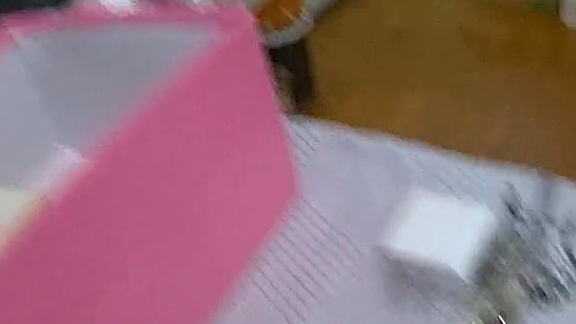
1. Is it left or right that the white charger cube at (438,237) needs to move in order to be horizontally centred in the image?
left
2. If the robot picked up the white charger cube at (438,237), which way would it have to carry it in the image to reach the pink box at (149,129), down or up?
up
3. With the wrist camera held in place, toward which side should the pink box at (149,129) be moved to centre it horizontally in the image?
right
